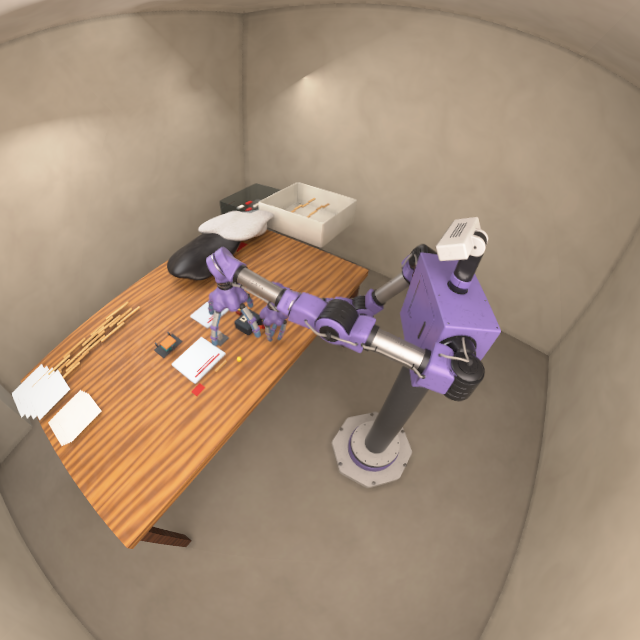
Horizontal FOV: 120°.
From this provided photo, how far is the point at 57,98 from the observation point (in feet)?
3.755

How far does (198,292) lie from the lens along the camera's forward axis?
1.729m

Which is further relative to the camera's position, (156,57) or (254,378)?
(156,57)

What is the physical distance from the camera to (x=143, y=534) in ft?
2.771

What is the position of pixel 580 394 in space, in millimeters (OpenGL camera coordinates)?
(1941, -555, -1656)

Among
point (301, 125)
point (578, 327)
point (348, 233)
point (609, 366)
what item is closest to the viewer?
point (609, 366)

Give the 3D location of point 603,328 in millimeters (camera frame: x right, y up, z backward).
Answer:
(2182, -65, -1644)

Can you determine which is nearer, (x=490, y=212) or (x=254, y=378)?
(x=254, y=378)

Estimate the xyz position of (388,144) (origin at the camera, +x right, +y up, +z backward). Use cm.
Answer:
(58.1, 148.8, -226.3)

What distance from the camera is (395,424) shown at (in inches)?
55.59

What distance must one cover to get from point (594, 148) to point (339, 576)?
128.73 inches

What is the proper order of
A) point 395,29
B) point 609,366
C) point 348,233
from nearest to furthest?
1. point 609,366
2. point 395,29
3. point 348,233

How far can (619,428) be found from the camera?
105.6cm

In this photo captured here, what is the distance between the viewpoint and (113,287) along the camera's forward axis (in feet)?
7.944

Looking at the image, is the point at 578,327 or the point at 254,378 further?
the point at 578,327

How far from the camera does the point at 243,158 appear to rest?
314.1cm

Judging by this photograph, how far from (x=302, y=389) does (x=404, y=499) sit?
1055mm

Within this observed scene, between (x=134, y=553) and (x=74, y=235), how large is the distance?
92.25 inches

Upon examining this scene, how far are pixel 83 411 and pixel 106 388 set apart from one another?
0.565 ft

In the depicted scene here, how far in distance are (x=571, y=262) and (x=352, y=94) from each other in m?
2.331

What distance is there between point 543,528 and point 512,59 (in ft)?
10.271

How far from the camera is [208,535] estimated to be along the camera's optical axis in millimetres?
1419

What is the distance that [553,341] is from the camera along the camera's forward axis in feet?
7.964
